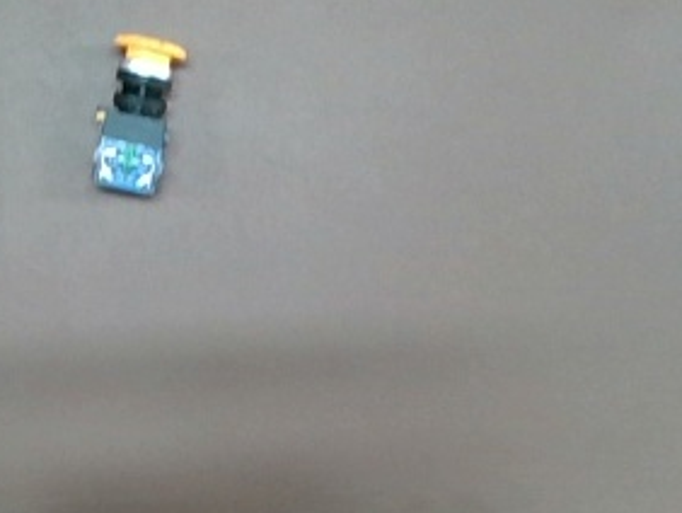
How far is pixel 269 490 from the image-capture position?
0.538m

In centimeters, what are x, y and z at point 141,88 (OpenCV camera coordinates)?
(-10.5, -8.8, 48.8)

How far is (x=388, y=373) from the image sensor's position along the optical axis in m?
0.549

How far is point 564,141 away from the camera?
563 mm

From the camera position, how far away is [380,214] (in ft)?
1.783

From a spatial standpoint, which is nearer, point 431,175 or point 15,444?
point 15,444

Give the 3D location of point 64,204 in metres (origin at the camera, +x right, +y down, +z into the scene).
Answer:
(-0.154, -0.029, 0.507)

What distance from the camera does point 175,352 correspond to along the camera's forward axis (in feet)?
1.716

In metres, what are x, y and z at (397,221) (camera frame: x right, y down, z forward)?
(0.030, -0.019, 0.546)

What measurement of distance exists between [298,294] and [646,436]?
22.8 centimetres

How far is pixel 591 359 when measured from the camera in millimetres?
573

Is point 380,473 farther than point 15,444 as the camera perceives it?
Yes

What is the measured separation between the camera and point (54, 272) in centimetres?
50.8

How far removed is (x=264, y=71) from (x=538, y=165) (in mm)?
165

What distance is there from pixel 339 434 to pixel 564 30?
0.858ft

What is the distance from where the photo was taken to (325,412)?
54.2 cm

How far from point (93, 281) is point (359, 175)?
16.1 centimetres

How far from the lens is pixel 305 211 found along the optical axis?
53.5 centimetres

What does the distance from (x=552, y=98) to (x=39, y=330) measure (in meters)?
0.318

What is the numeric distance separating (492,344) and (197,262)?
0.178 metres
